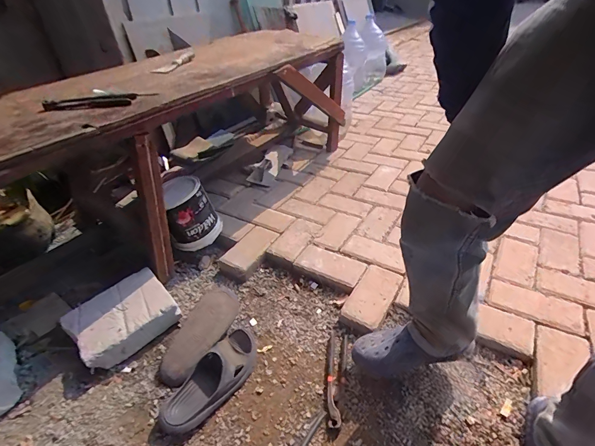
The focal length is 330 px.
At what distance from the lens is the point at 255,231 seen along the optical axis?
1191 mm

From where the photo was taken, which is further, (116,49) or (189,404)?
(116,49)

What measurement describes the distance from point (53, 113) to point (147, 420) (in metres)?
0.712

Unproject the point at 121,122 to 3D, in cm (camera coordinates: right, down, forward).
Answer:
(-40.2, -23.0, 75.8)

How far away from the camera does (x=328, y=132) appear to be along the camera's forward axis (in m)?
1.731

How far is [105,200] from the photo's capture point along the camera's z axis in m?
1.498

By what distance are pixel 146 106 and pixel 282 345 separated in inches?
27.51

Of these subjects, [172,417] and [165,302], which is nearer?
[172,417]

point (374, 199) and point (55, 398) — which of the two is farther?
point (374, 199)

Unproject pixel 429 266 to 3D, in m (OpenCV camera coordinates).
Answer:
(0.225, 0.074, 0.567)

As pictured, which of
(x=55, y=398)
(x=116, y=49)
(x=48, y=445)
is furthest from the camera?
(x=116, y=49)

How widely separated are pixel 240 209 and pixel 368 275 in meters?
0.580

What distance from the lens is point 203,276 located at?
1081 millimetres

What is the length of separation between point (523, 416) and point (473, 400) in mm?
91

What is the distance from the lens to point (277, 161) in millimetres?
1620

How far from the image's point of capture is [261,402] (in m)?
0.763

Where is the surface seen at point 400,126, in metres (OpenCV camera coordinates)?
(0.626, -0.586, 2.006)

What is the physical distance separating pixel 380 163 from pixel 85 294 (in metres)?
1.322

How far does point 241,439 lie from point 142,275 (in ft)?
1.713

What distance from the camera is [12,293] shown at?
940 millimetres

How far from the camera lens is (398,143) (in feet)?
5.893

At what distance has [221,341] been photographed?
32.76 inches

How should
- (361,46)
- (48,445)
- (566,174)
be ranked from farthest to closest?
1. (361,46)
2. (48,445)
3. (566,174)
